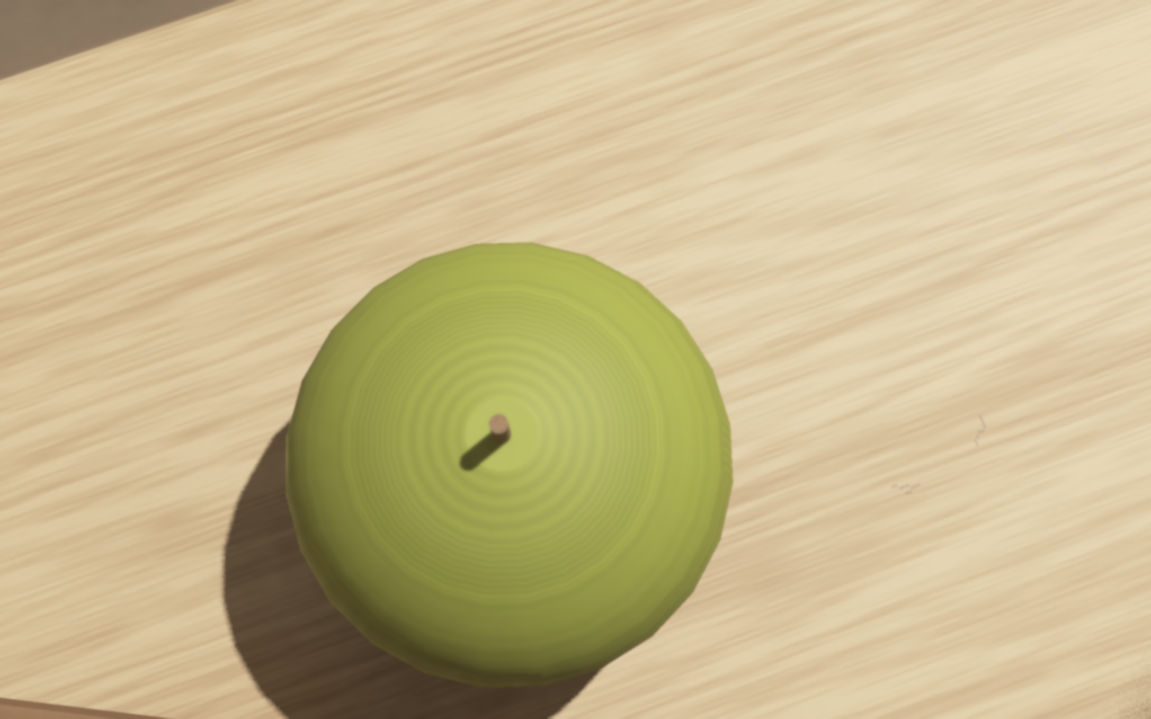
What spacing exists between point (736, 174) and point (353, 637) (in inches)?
4.15

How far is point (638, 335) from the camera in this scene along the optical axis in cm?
21.7

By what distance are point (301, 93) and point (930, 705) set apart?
0.15m

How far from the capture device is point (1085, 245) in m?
0.28

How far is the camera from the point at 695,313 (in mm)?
273

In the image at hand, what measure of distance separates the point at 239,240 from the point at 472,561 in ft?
0.31

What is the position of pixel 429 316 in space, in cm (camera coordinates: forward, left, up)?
(21.4, 2.0, 0.6)

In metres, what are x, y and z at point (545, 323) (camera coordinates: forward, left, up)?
(0.212, 0.004, 0.005)

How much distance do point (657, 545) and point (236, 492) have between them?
0.289 feet

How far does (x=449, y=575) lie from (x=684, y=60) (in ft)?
0.39

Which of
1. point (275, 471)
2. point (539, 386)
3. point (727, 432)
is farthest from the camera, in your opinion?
point (275, 471)

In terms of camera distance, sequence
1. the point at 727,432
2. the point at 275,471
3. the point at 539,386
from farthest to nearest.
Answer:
1. the point at 275,471
2. the point at 727,432
3. the point at 539,386

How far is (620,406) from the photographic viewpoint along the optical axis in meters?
0.21

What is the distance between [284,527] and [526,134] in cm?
8.2

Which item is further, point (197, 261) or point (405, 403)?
point (197, 261)

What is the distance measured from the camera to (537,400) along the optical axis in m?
0.21

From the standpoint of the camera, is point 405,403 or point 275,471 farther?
point 275,471

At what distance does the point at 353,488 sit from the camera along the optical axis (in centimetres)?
21.0

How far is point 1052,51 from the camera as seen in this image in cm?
28.2

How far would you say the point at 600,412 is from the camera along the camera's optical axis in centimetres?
20.9

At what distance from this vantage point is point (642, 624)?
22.0 centimetres

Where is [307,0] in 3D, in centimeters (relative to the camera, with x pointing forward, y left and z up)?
(28.4, 4.9, 6.6)

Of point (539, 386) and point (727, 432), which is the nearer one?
point (539, 386)
